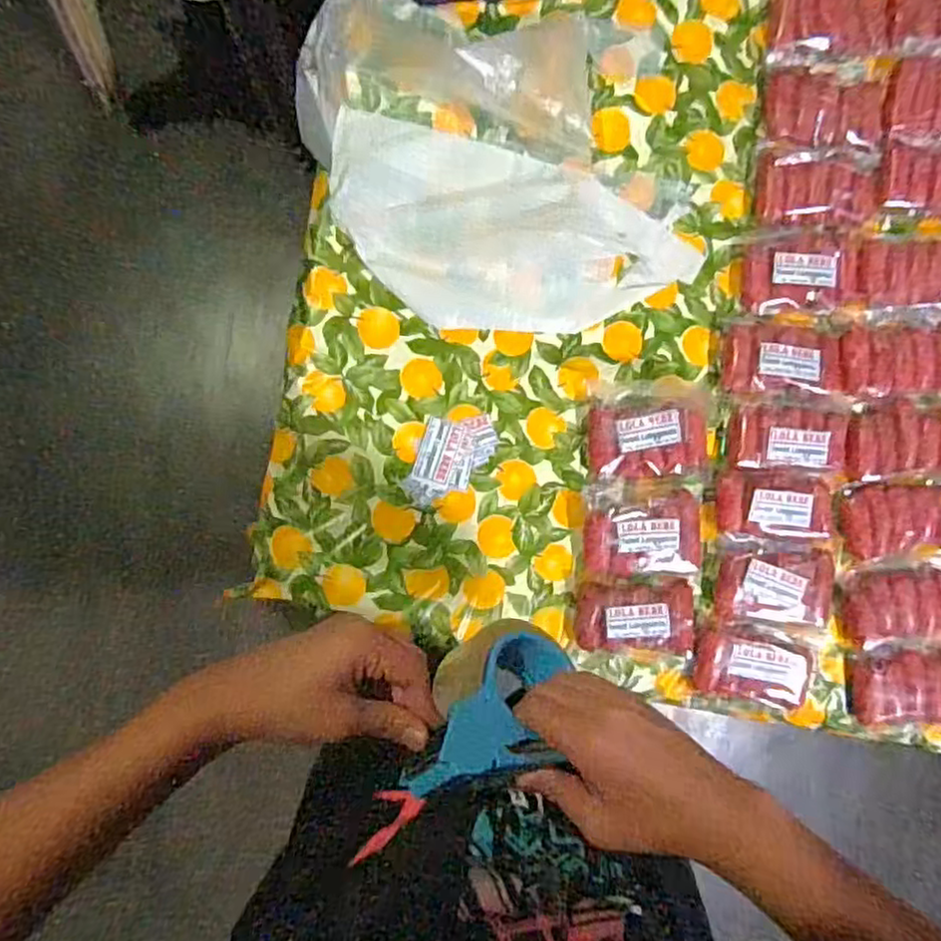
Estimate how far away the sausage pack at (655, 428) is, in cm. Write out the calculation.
Edges: (586, 428), (707, 428)
Physical size ~ 13.6 cm
Apparent size = 707 - 586 = 121 px
Focal length ~ 690 px
Distance = focal length * physical size / apparent size = 690 * 13.6 / 121 = 77.6 cm
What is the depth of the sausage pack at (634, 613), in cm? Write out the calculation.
Edges: (573, 618), (694, 618)
Physical size ~ 13.4 cm
Apparent size = 694 - 573 = 121 px
Distance = focal length * physical size / apparent size = 690 * 13.4 / 121 = 76.4 cm
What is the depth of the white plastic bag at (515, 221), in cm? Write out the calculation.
Edges: (329, 176), (699, 273)
Physical size ~ 41.9 cm
Apparent size = sqrt((699 - 329)**2 + (273 - 176)**2) = 383 px
Distance = focal length * physical size / apparent size = 690 * 41.9 / 383 = 75.5 cm
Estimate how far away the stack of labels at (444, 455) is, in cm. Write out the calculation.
Edges: (488, 416), (416, 503)
Physical size ~ 12.6 cm
Apparent size = sqrt((488 - 416)**2 + (503 - 416)**2) = 113 px
Distance = focal length * physical size / apparent size = 690 * 12.6 / 113 = 76.9 cm
